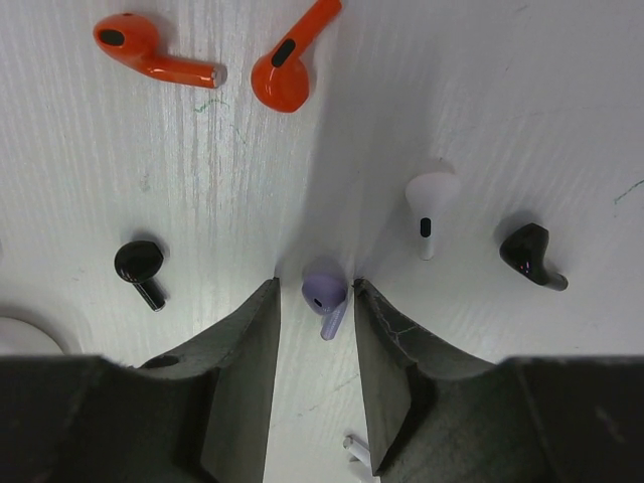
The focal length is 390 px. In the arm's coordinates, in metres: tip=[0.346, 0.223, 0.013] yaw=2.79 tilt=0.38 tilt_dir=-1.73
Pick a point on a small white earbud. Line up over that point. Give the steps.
Small white earbud: at (430, 193)
Spot straight below the gripper: (317, 287)
Offset right in the picture: about 0.036 m
Offset up in the picture: about 0.042 m
Picture right, in the arm's axes = (cos(yaw), sin(yaw)) = (cos(2.79), sin(2.79)) = (-0.939, 0.344)
Picture up, in the arm's axes = (-sin(yaw), cos(yaw)) = (-0.344, -0.939)
Move = offset right * picture right + offset up * picture up = 0.036 * (-0.939, 0.344) + 0.042 * (-0.344, -0.939) = (-0.048, -0.027) m
New position = tip + move = (0.346, 0.223) + (-0.048, -0.027) = (0.298, 0.196) m
Distance to move = sqrt((-0.048)^2 + (-0.027)^2) = 0.055 m
Already lined up (within 0.02 m)? 0.055 >= 0.02, so no
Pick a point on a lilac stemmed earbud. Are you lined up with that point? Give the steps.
Lilac stemmed earbud: at (325, 291)
Spot straight below the gripper: (317, 287)
Offset right in the picture: about 0.004 m
Offset up in the picture: about 0.004 m
Picture right, in the arm's axes = (cos(yaw), sin(yaw)) = (cos(2.79), sin(2.79)) = (-0.939, 0.344)
Picture up, in the arm's axes = (-sin(yaw), cos(yaw)) = (-0.344, -0.939)
Move = offset right * picture right + offset up * picture up = 0.004 * (-0.939, 0.344) + 0.004 * (-0.344, -0.939) = (-0.005, -0.002) m
New position = tip + move = (0.346, 0.223) + (-0.005, -0.002) = (0.341, 0.221) m
Distance to move = sqrt((-0.005)^2 + (-0.002)^2) = 0.005 m
Lined up (within 0.02 m)? 0.005 < 0.02, so yes
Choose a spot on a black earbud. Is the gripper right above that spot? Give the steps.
Black earbud: at (521, 251)
Spot straight below the gripper: (317, 287)
Offset right in the picture: about 0.068 m
Offset up in the picture: about 0.023 m
Picture right, in the arm's axes = (cos(yaw), sin(yaw)) = (cos(2.79), sin(2.79)) = (-0.939, 0.344)
Picture up, in the arm's axes = (-sin(yaw), cos(yaw)) = (-0.344, -0.939)
Move = offset right * picture right + offset up * picture up = 0.068 * (-0.939, 0.344) + 0.023 * (-0.344, -0.939) = (-0.072, 0.002) m
New position = tip + move = (0.346, 0.223) + (-0.072, 0.002) = (0.274, 0.225) m
Distance to move = sqrt((-0.072)^2 + 0.002^2) = 0.072 m
Lined up (within 0.02 m)? 0.072 >= 0.02, so no
